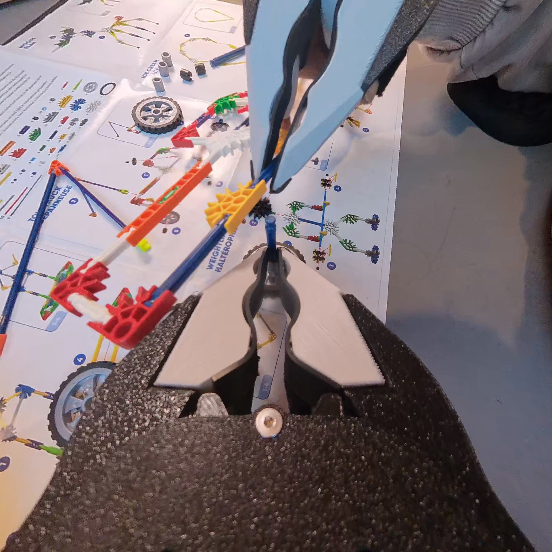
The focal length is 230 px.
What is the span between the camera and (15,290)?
15.6cm

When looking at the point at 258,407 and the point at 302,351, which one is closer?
the point at 302,351

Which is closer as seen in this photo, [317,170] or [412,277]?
[412,277]

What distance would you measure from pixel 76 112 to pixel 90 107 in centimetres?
1.3

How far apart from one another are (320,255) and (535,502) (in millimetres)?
191

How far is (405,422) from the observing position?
5.6cm

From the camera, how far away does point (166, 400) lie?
6.0cm

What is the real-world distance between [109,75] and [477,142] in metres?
0.39

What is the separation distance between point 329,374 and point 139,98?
311 millimetres

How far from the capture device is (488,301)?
17.6cm

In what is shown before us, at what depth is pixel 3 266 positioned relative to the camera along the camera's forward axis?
0.539ft

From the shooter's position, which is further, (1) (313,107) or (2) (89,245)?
(2) (89,245)

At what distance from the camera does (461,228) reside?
7.84 inches

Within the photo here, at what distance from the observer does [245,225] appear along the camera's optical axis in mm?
190

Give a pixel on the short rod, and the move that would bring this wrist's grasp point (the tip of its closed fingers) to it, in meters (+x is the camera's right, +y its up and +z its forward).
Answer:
(270,236), offset (-0.003, 0.007, -0.025)

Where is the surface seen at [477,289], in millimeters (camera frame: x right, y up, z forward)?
(156, -10, 179)

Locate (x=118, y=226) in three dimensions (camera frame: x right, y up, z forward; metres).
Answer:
(-0.124, 0.039, 0.182)

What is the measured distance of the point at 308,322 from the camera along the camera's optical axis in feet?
0.28
